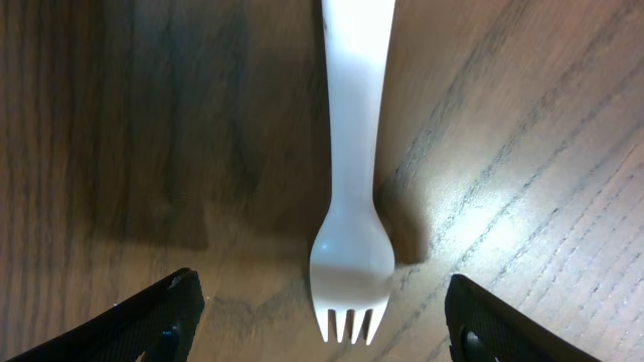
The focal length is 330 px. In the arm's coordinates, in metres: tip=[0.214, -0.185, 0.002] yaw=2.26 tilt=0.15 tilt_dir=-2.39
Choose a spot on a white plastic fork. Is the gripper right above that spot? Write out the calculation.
White plastic fork: pixel (351, 172)
Going straight down, the gripper lands at: (318, 288)
Offset right in the picture ≈ 0.009 m
Offset up in the picture ≈ 0.036 m
Picture right, in the arm's axes = (cos(yaw), sin(yaw)) = (cos(2.26), sin(2.26)) = (-0.636, 0.772)
Picture up, in the arm's axes = (-sin(yaw), cos(yaw)) = (-0.772, -0.636)
Move = offset right × picture right + offset up × picture up = 0.009 × (-0.636, 0.772) + 0.036 × (-0.772, -0.636) = (-0.034, -0.016) m
Target = tip + move = (0.214, -0.185) + (-0.034, -0.016) = (0.180, -0.201) m
Length of the move = √((-0.034)² + (-0.016)²) = 0.038 m
Lined up (within 0.02 m)? 0.038 ≥ 0.02, so no
